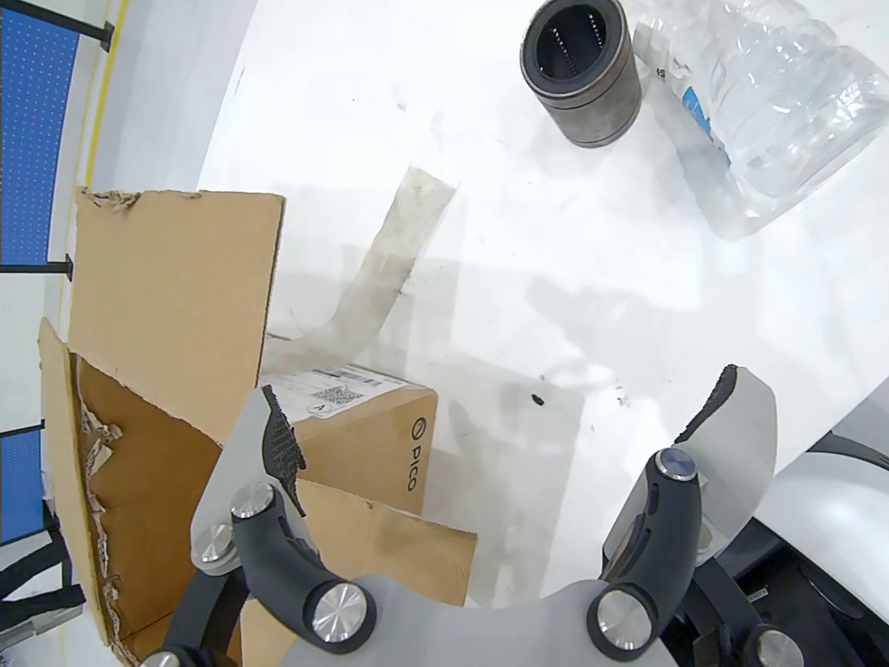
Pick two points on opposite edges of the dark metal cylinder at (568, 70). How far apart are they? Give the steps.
Physical size ≈ 5.4 cm
Opposite edges: (525, 79), (633, 57)
Size in the image = √((633 − 525)² + (79 − 57)²) = 110 px
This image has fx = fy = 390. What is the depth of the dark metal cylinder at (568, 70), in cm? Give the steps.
Distance = focal length × physical size / size in the image = 390 × 5.4 / 110 = 19.1 cm
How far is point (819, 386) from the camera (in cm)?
19.7
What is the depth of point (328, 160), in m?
0.35
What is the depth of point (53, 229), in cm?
217.4
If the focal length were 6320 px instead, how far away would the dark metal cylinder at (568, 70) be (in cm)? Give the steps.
Distance = focal length × physical size / size in the image = 6320 × 5.4 / 110 = 310.3 cm
